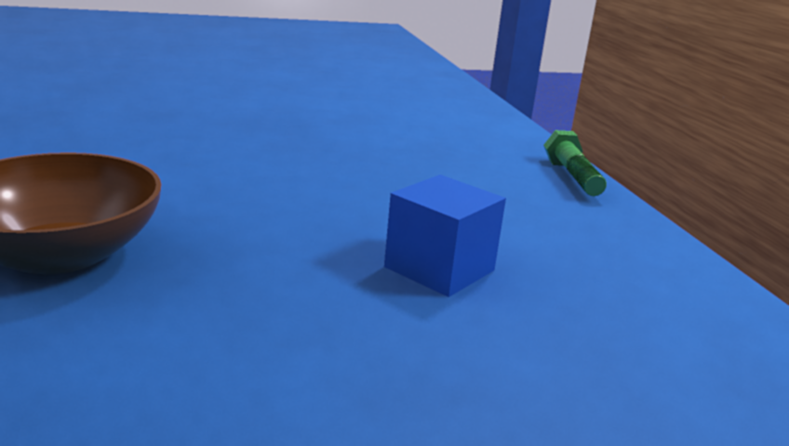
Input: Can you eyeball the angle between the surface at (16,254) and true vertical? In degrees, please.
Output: About 30°.
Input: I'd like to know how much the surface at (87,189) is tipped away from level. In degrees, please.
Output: About 52°.
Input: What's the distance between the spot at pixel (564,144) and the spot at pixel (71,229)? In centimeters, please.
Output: About 36.0 centimeters.
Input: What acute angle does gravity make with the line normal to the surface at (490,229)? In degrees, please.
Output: About 90°.
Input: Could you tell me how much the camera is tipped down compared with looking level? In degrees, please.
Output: About 24°.
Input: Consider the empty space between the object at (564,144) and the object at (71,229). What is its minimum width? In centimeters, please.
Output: About 27.3 centimeters.
